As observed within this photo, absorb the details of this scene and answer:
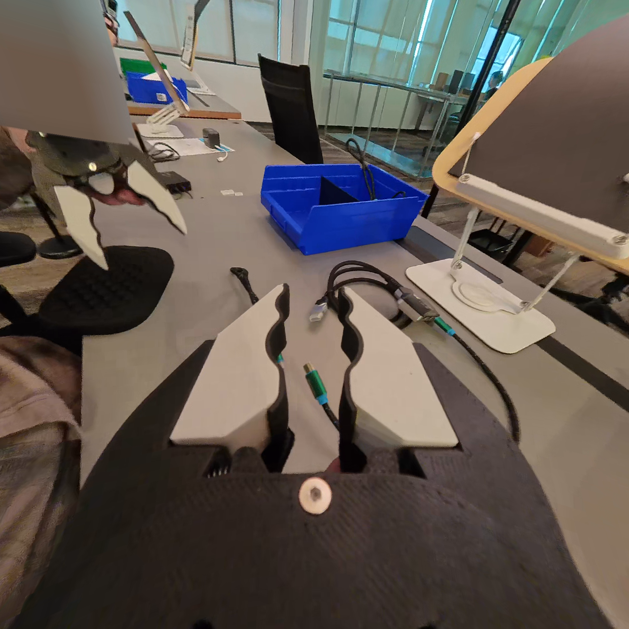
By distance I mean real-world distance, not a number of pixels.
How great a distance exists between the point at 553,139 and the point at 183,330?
555 mm

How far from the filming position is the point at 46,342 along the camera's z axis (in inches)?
13.41

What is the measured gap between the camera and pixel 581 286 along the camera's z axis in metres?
2.030

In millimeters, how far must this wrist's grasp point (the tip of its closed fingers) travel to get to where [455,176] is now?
395

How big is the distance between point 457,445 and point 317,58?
19.091ft

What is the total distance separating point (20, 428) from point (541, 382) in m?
0.555

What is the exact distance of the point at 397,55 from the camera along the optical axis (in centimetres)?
472.7

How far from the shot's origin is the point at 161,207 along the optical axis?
0.333 metres

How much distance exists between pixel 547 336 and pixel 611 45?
0.422 m

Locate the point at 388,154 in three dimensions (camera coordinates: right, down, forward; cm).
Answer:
(114.3, -246.1, 406.6)

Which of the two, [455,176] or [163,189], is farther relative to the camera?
[455,176]

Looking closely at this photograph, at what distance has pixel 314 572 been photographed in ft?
0.134

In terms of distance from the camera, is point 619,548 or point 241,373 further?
point 619,548

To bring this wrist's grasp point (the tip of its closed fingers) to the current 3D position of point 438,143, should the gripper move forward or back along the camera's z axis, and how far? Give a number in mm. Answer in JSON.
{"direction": "forward", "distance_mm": 4176}

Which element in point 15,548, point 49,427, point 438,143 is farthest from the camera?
point 438,143

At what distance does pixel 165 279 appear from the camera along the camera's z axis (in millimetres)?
391

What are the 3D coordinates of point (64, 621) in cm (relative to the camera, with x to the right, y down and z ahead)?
(-3.5, 4.2, 3.6)

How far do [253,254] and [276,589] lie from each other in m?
0.493

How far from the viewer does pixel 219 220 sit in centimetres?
57.1

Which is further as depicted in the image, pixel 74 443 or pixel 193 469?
pixel 74 443

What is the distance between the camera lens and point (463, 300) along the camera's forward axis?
457 mm

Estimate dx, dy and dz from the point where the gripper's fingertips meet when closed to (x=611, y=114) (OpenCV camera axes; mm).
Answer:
(377, -239, 183)

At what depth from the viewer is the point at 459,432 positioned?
6.5cm

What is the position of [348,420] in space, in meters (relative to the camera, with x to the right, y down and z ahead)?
(0.010, 0.030, 0.075)

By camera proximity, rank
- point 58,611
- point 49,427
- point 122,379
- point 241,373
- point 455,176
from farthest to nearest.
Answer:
point 455,176 → point 122,379 → point 49,427 → point 241,373 → point 58,611

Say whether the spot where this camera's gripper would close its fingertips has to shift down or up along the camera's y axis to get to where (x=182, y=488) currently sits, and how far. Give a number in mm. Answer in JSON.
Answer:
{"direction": "down", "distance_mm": 50}

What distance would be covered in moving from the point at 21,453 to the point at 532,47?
698.5 centimetres
